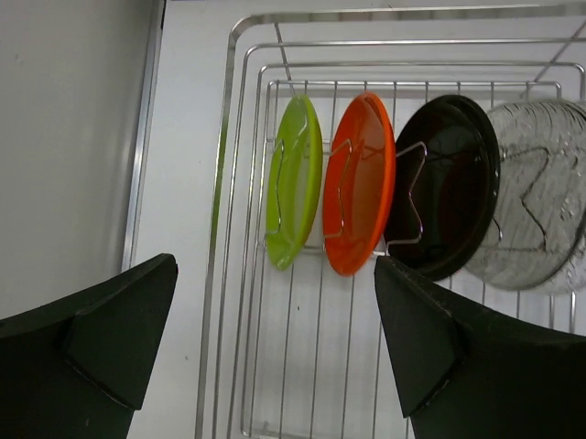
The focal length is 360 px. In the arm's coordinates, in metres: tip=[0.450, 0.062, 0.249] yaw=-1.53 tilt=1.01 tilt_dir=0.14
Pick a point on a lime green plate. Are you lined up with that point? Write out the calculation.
Lime green plate: at (294, 187)
Spot straight below the gripper: (315, 264)
Gap right in the picture ≈ -0.008 m
Gap up in the picture ≈ 0.059 m
Picture right, in the arm's axes = (cos(yaw), sin(yaw)) = (cos(-1.53), sin(-1.53)) = (0.041, -0.999)
Picture up, in the arm's axes = (-sin(yaw), cos(yaw)) = (0.999, 0.041)
Move = gap right * picture right + gap up * picture up = -0.008 * (0.041, -0.999) + 0.059 * (0.999, 0.041) = (0.059, 0.010) m
Goal = tip + move = (0.450, 0.062) + (0.059, 0.010) = (0.509, 0.072) m
Distance to move = sqrt(0.059^2 + 0.010^2) = 0.060 m
Lined up (within 0.02 m)? 0.060 >= 0.02, so no
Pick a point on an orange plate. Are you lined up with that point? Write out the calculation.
Orange plate: at (359, 187)
Spot straight below the gripper: (315, 264)
Gap right in the picture ≈ 0.043 m
Gap up in the picture ≈ 0.061 m
Picture right, in the arm's axes = (cos(yaw), sin(yaw)) = (cos(-1.53), sin(-1.53)) = (0.041, -0.999)
Picture up, in the arm's axes = (-sin(yaw), cos(yaw)) = (0.999, 0.041)
Move = gap right * picture right + gap up * picture up = 0.043 * (0.041, -0.999) + 0.061 * (0.999, 0.041) = (0.063, -0.040) m
Goal = tip + move = (0.450, 0.062) + (0.063, -0.040) = (0.513, 0.022) m
Distance to move = sqrt(0.063^2 + (-0.040)^2) = 0.075 m
Lined up (within 0.02 m)? 0.075 >= 0.02, so no
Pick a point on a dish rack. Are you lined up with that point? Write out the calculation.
Dish rack: at (296, 365)
Spot straight below the gripper: (315, 264)
Gap right in the picture ≈ -0.020 m
Gap up in the picture ≈ -0.105 m
Picture right, in the arm's axes = (cos(yaw), sin(yaw)) = (cos(-1.53), sin(-1.53)) = (0.041, -0.999)
Picture up, in the arm's axes = (-sin(yaw), cos(yaw)) = (0.999, 0.041)
Move = gap right * picture right + gap up * picture up = -0.020 * (0.041, -0.999) + (-0.105) * (0.999, 0.041) = (-0.106, 0.016) m
Goal = tip + move = (0.450, 0.062) + (-0.106, 0.016) = (0.344, 0.078) m
Distance to move = sqrt((-0.106)^2 + 0.016^2) = 0.107 m
Lined up (within 0.02 m)? 0.107 >= 0.02, so no
